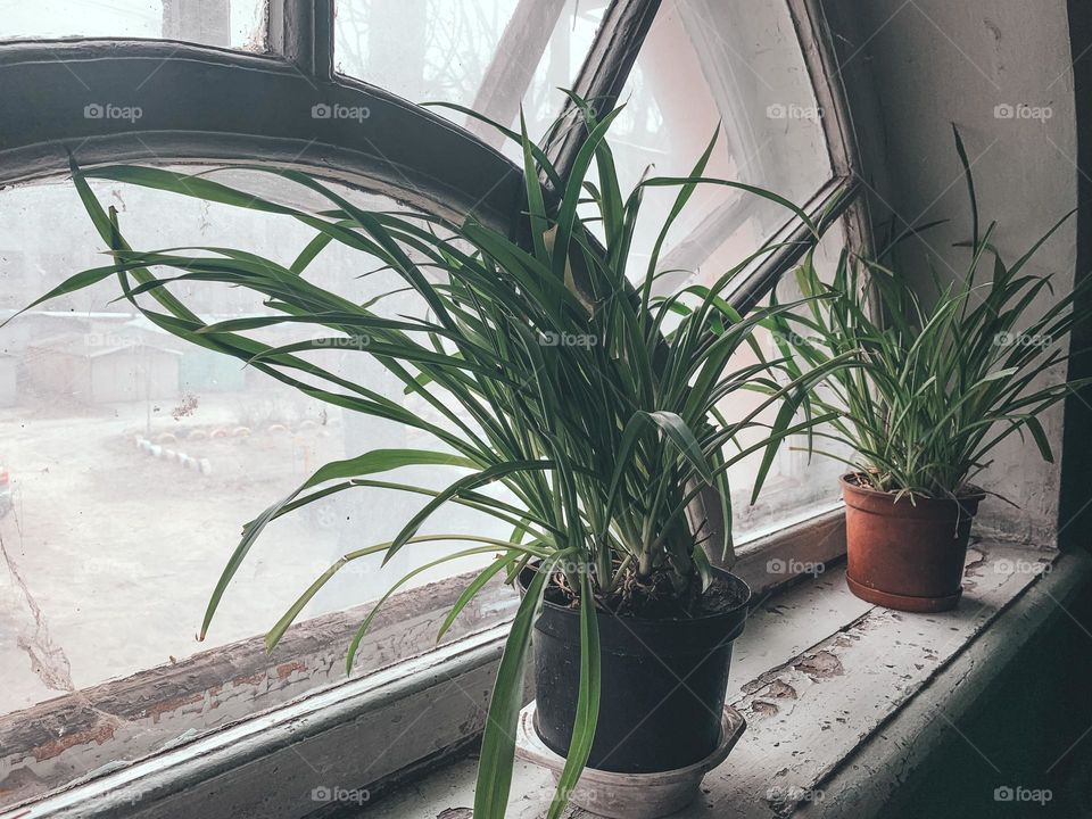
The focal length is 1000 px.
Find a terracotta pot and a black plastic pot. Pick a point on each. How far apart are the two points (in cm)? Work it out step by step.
Terracotta pot: at (906, 547), depth ~ 108.6 cm
Black plastic pot: at (638, 684), depth ~ 63.6 cm
Offset in the image plane ~ 33.2 cm
Depth offset = 108.6 - 63.6 = 45.0 cm
Distance = sqrt(offset in the image plane**2 + depth offset**2) = sqrt(33.2**2 + 45.0**2) = 55.9 cm
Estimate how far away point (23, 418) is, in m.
0.635
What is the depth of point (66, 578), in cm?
65.3
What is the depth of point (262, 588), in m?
0.754
